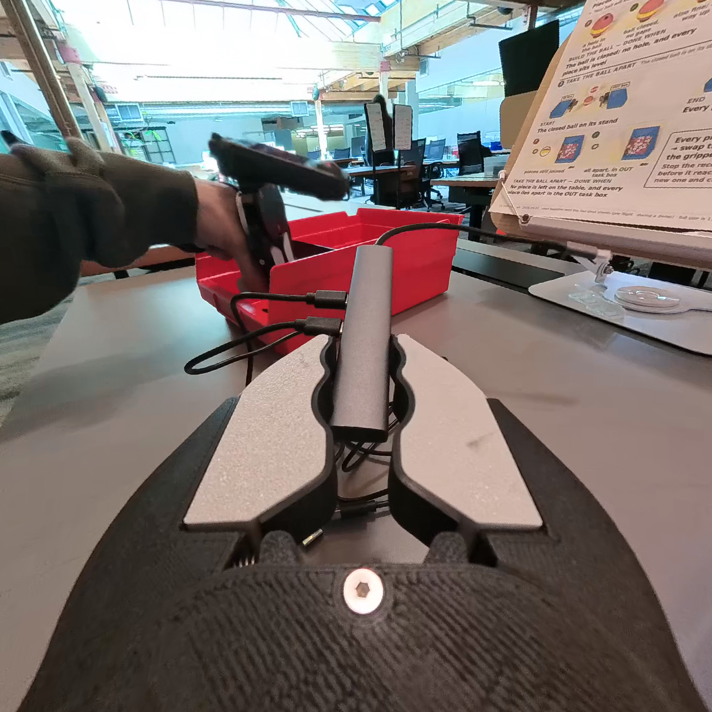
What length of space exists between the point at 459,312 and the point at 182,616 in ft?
1.37

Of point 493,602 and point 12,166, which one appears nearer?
point 493,602

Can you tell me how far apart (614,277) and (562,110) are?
0.781 feet

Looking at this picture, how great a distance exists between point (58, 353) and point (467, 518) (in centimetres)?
50.9

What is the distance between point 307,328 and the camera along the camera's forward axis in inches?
5.82

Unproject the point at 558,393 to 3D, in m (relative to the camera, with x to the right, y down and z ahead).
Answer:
(0.168, 0.031, 0.270)

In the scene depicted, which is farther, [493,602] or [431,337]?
[431,337]

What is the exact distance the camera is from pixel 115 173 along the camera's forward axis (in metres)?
0.28

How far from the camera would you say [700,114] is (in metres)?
0.27

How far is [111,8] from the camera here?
466.2cm

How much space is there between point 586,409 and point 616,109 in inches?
11.75

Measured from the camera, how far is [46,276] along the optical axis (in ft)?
0.93

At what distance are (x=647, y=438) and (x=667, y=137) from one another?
0.26m

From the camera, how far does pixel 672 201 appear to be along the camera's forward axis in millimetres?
273

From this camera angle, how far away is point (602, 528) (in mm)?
61

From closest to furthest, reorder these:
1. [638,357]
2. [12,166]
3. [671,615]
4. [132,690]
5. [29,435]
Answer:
[132,690] → [671,615] → [12,166] → [29,435] → [638,357]

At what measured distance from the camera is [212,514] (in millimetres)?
65

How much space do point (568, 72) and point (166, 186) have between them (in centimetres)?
43.7

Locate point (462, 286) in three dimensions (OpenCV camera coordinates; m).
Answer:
(0.163, -0.105, 0.498)

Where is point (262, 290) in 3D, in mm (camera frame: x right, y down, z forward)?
(-104, -74, 380)

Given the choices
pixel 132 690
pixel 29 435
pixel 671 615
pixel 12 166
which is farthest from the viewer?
pixel 29 435

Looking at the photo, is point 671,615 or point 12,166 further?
point 12,166

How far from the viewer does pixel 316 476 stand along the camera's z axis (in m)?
0.07
